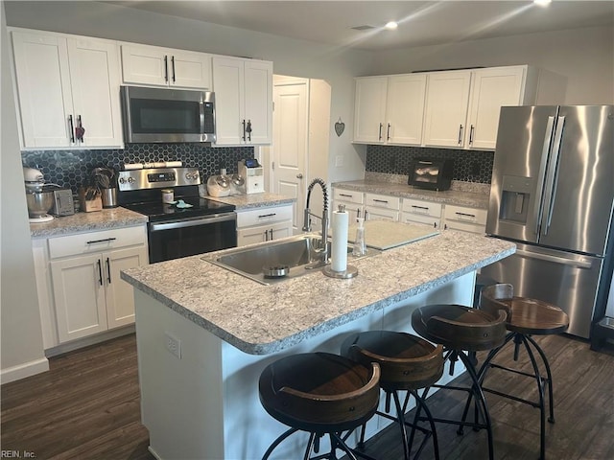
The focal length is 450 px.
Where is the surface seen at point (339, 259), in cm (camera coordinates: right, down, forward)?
(14, 13, 201)

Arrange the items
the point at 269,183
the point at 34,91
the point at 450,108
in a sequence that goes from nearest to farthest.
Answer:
the point at 34,91 < the point at 450,108 < the point at 269,183

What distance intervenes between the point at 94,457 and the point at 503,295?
2.27 meters

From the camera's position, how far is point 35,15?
3.08 meters

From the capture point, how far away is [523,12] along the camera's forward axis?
3.40 metres

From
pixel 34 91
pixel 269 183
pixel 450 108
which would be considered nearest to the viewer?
pixel 34 91

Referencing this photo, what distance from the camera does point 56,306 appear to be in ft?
9.66

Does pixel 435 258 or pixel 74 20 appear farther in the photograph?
pixel 74 20

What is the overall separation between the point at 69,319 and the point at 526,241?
140 inches

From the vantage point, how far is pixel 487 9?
329 cm

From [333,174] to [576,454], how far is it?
373cm

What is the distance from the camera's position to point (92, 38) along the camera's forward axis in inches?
121

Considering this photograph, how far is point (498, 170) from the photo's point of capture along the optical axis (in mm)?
3814

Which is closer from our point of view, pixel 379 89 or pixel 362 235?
pixel 362 235

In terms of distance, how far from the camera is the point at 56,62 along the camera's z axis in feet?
9.66

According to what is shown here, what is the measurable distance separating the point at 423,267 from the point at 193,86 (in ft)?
8.24

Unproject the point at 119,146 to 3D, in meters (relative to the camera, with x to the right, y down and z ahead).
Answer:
(-1.40, -0.63, 3.32)

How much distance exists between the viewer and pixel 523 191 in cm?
369

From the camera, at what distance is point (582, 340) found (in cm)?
353

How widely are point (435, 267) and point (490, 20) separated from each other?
2.61 m

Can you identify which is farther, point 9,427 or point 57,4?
point 57,4

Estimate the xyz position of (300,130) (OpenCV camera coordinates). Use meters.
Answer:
(-0.08, -1.23, 5.53)

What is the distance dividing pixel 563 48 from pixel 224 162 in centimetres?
332
